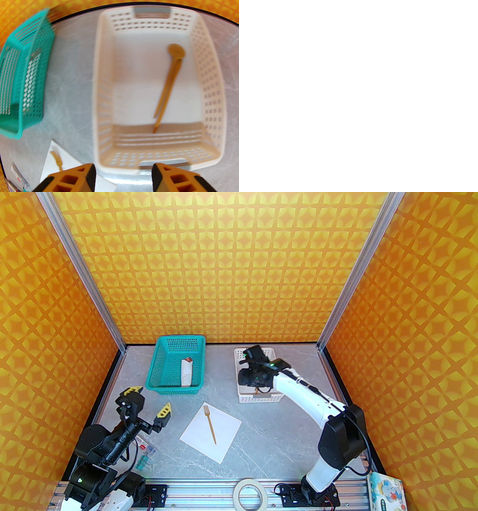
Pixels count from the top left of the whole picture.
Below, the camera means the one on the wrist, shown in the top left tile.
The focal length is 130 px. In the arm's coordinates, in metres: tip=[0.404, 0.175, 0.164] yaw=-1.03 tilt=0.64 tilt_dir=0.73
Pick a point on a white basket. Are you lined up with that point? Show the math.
White basket: at (207, 94)
Going straight down, the gripper lands at: (133, 139)
Error right in the picture ≈ 0.150 m
Error up in the picture ≈ 0.080 m
Picture right, in the arm's axes = (cos(yaw), sin(yaw)) = (cos(-1.03), sin(-1.03)) = (0.515, -0.857)
Picture up, in the arm's axes = (-sin(yaw), cos(yaw)) = (0.857, 0.515)
Move = error right × picture right + error up × picture up = 0.150 × (0.515, -0.857) + 0.080 × (0.857, 0.515) = (0.146, -0.087) m
Goal = tip + move = (0.404, 0.175) + (0.146, -0.087) = (0.550, 0.088) m
Distance to move = √(0.146² + (-0.087)²) = 0.170 m
Lined up (within 0.02 m)? 0.170 ≥ 0.02, so no
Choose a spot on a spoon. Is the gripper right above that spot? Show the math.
Spoon: at (168, 91)
Going straight down, the gripper lands at: (133, 139)
Error right in the picture ≈ 0.074 m
Error up in the picture ≈ 0.093 m
Picture right, in the arm's axes = (cos(yaw), sin(yaw)) = (cos(-1.03), sin(-1.03)) = (0.515, -0.857)
Picture up, in the arm's axes = (-sin(yaw), cos(yaw)) = (0.857, 0.515)
Move = error right × picture right + error up × picture up = 0.074 × (0.515, -0.857) + 0.093 × (0.857, 0.515) = (0.118, -0.016) m
Goal = tip + move = (0.404, 0.175) + (0.118, -0.016) = (0.522, 0.159) m
Distance to move = √(0.118² + (-0.016)²) = 0.119 m
Lined up (within 0.02 m)? 0.119 ≥ 0.02, so no
